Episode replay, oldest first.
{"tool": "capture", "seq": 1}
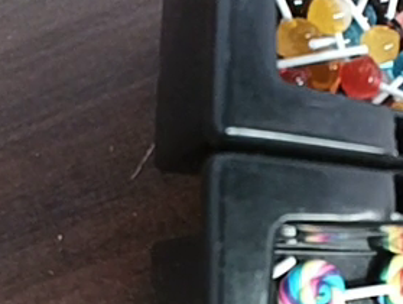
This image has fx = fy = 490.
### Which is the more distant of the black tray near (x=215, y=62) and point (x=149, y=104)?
Point (x=149, y=104).

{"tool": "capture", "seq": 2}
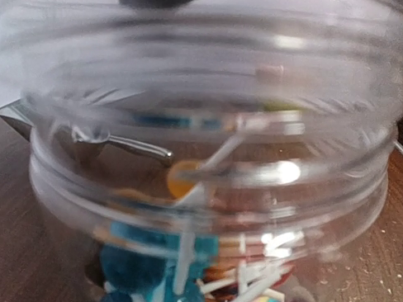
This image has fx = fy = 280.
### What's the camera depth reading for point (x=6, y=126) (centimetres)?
36.1 centimeters.

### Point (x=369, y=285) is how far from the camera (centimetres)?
12.7 centimeters.

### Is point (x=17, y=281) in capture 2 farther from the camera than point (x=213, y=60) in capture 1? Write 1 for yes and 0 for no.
1

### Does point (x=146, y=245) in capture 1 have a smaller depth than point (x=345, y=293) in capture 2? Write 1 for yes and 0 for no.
0

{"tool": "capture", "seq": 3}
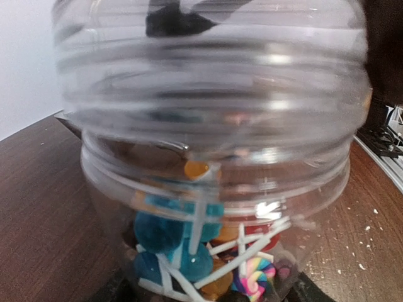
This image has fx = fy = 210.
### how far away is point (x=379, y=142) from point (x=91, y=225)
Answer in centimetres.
45.0 centimeters.

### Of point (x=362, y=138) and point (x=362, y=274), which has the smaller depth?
Point (x=362, y=274).

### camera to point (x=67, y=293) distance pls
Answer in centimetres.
9.4 centimeters.

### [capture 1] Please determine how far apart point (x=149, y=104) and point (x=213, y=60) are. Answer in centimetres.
13.2 centimeters.

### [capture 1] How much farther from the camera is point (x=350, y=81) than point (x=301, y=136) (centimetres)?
8.1 centimeters.

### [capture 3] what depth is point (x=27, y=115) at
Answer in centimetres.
39.4 centimeters.

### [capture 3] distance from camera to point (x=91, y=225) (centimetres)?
14.9 centimeters.

